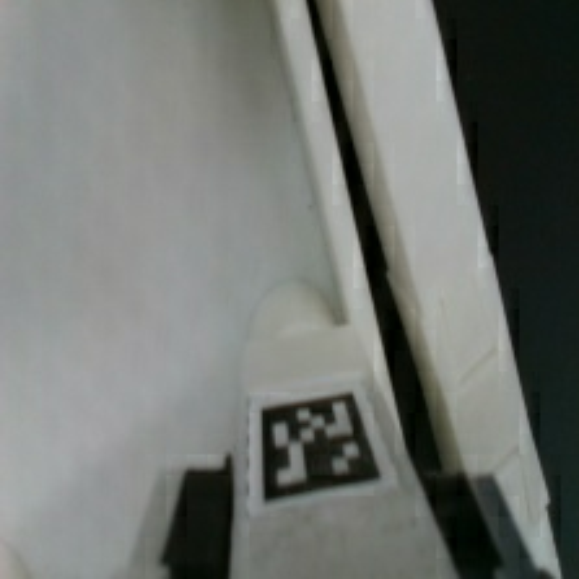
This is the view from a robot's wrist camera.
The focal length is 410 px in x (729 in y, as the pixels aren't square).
Q: Tell me: the spot at (351, 276) or the spot at (138, 372), which is nearer the camera? Answer in a sentence.
A: When the spot at (351, 276) and the spot at (138, 372) are compared by distance to the camera, the closer is the spot at (351, 276).
Q: Please compute the straight-line distance between the spot at (180, 427) and the spot at (351, 276). A rough figure will do. Answer in a sentence.
A: The real-world distance between the spot at (180, 427) and the spot at (351, 276) is approximately 7 cm.
Q: Need to know the nearer one: the spot at (421, 79) or the spot at (149, 403). Answer in a sentence.
A: The nearer to the camera, of the spot at (421, 79) and the spot at (149, 403), is the spot at (421, 79).
Q: Is distance camera to the spot at (180, 427) smaller than 30 cm?
A: yes
